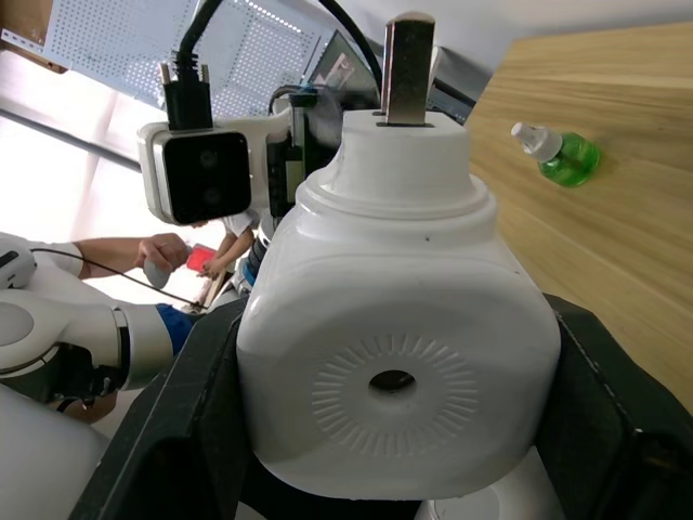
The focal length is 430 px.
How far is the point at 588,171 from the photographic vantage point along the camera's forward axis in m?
0.365

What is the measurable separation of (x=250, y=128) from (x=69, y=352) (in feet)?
0.757

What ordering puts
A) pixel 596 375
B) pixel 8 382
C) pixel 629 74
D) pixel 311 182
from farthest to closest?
pixel 629 74 > pixel 8 382 > pixel 311 182 > pixel 596 375

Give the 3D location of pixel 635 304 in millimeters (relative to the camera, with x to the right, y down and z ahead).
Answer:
(197, 30, 287)

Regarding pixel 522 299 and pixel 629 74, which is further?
pixel 629 74

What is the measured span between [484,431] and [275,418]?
39 millimetres

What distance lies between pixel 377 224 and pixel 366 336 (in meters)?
0.018

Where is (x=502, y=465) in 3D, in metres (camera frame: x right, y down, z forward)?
(0.030, 0.040, 0.081)

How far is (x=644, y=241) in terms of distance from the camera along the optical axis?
0.298 meters

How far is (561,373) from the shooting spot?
73 mm

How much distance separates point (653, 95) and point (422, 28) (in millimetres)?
372

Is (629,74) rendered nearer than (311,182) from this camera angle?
No

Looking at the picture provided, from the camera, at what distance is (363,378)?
2.91 inches

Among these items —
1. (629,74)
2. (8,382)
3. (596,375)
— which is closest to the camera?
(596,375)

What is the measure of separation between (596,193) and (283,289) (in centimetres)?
36.7

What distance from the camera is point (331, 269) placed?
0.215ft

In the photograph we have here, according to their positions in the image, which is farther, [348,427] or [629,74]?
[629,74]

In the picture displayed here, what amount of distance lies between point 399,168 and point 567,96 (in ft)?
1.498

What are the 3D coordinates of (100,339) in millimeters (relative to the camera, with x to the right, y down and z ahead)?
(-190, 61, 321)

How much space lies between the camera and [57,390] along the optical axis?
30.4 centimetres

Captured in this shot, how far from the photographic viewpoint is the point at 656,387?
0.200 feet

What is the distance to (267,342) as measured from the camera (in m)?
0.068

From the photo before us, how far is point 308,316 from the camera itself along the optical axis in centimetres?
6.7
